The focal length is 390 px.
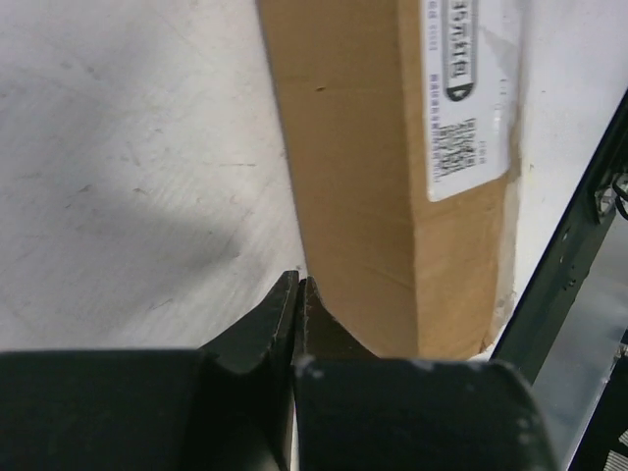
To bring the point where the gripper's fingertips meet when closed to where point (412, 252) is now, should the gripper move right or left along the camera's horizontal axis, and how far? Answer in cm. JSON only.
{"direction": "right", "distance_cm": 4.1}

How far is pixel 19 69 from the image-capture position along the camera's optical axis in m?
0.112

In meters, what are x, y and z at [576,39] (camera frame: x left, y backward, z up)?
(-0.224, -0.324, 0.170)

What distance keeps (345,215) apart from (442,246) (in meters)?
0.039

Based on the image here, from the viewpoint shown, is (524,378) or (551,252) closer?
(551,252)

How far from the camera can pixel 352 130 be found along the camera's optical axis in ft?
0.431

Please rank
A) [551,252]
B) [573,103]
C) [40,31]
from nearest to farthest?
[40,31], [573,103], [551,252]

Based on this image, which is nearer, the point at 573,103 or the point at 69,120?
the point at 69,120

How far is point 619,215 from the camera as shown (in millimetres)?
526

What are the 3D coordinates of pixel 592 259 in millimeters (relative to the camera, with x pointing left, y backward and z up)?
(-364, -495, -25)

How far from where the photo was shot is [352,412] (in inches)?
1.20

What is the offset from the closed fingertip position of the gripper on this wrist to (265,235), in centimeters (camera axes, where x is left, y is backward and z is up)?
(1.7, -3.0, 1.9)

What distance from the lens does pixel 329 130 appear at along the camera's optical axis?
140mm

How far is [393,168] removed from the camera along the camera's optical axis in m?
0.126

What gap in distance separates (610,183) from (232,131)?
484 millimetres

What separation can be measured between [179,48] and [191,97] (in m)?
0.017

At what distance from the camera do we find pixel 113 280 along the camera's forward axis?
0.143 m

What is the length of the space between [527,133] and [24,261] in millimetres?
340

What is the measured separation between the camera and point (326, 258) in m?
0.179

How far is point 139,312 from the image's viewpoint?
0.152 m

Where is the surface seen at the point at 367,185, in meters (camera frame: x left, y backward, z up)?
(-0.020, -0.138, 0.019)

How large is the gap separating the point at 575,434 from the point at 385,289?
2.552 ft

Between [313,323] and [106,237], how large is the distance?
0.088 meters

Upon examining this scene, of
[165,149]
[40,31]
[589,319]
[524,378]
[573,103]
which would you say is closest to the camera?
[40,31]

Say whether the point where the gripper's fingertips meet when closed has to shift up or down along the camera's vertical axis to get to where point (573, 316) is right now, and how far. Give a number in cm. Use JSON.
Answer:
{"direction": "down", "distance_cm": 8.4}

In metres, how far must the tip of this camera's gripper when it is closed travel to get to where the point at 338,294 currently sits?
0.039

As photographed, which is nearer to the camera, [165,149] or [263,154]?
[165,149]
